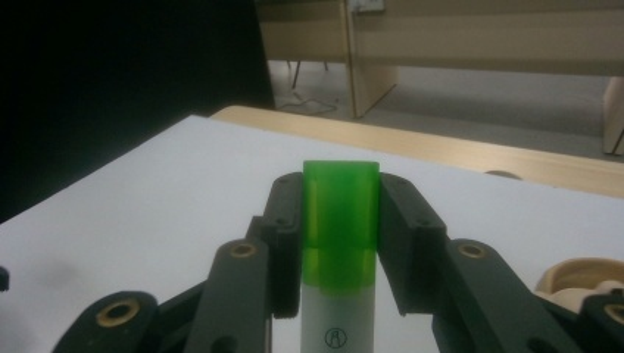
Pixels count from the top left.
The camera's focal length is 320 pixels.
Work out how far the green cap at (340, 214) is from the camera's viewpoint. I need it in m. Answer: 0.09 metres
Is the surface at (408, 147) nearer to the camera than the surface at (386, 246), or the other way round? Answer: The surface at (386, 246)
What's the camera depth reading for the surface at (289, 68)? I need it in m. Answer: 2.64 metres
depth from camera for the surface at (245, 46)
I need it in m. Answer: 1.33 metres
